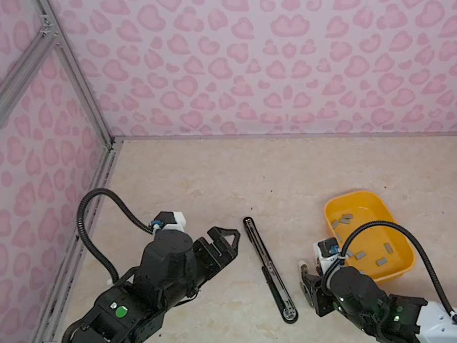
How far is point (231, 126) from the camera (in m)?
1.247
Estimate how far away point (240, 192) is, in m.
1.095
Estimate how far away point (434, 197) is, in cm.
108.2
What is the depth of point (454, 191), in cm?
109.6
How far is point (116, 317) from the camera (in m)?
0.501
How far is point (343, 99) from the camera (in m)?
1.167
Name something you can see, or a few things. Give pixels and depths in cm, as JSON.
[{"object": "black stapler", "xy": [287, 309], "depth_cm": 85.3}]
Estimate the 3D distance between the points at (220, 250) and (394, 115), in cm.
80.8
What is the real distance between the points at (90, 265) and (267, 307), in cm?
46.4
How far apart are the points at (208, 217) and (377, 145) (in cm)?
58.7
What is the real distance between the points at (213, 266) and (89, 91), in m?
0.754
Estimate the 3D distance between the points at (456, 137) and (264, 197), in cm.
67.9
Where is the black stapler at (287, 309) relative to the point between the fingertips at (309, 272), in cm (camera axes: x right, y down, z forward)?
-4.9, 8.9, 2.1
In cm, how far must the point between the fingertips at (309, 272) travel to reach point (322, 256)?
11.6
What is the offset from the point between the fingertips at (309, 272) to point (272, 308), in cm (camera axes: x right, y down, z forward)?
-8.2, 9.5, 4.4
